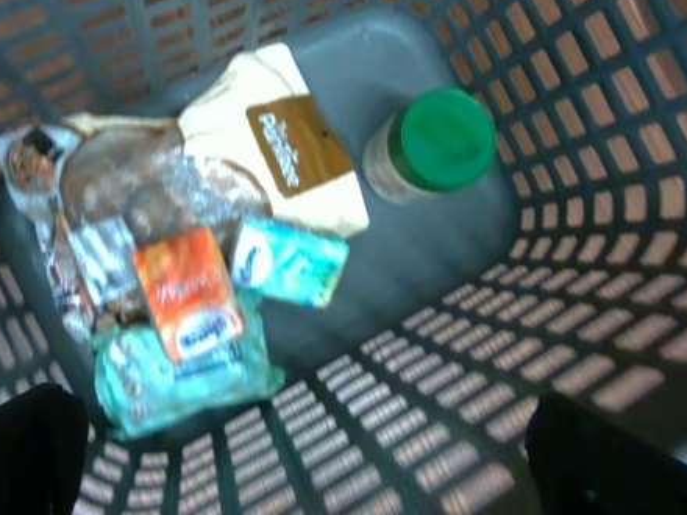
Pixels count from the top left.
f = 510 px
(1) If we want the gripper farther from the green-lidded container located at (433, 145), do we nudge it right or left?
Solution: left
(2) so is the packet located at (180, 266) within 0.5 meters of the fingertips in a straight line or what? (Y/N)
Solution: Y
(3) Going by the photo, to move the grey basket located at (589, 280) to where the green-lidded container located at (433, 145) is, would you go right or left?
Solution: left
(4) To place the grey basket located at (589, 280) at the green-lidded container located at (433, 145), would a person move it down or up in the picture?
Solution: up
